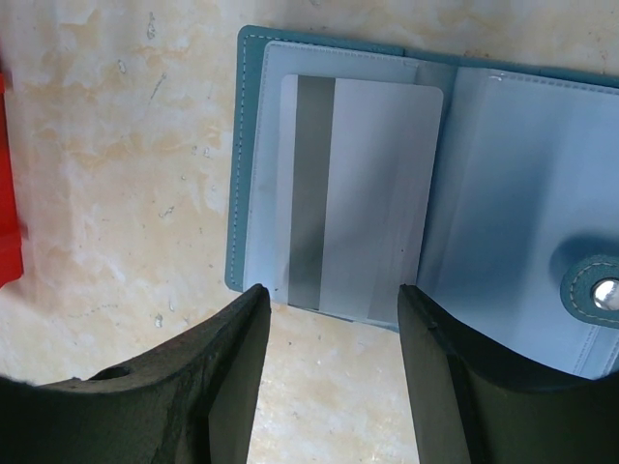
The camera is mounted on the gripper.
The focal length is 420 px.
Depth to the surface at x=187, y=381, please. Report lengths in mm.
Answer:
72 mm
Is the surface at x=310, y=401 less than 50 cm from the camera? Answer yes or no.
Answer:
yes
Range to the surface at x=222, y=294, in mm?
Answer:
207 mm
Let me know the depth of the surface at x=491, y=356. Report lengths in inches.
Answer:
3.2 in
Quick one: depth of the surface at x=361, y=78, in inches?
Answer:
5.2 in
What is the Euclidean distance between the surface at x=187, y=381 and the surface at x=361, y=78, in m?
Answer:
0.102 m
